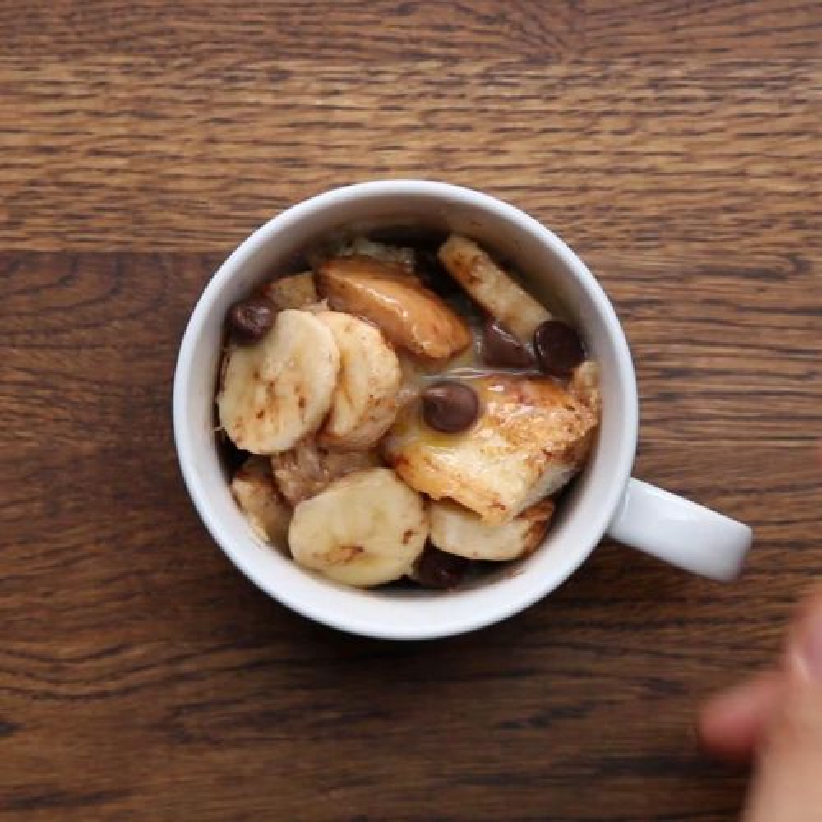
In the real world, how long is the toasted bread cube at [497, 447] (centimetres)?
4
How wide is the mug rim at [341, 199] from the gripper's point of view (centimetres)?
9
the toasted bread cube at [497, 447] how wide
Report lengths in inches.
1
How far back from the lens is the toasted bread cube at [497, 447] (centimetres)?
42
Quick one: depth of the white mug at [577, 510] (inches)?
17
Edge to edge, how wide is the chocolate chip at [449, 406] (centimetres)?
1
